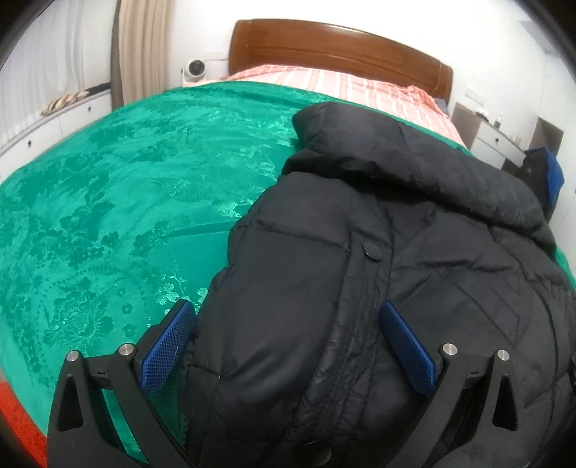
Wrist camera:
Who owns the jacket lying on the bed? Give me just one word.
Unknown
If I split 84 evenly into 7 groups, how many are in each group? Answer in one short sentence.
Each group has 12.
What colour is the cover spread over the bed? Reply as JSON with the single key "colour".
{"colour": "green"}
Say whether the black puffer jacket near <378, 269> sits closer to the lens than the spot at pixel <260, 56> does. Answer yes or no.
Yes
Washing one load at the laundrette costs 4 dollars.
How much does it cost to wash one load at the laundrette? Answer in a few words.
4 dollars
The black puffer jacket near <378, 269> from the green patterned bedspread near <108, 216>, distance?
Approximately 233 mm
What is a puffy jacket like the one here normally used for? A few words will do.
Keeping warm outdoors
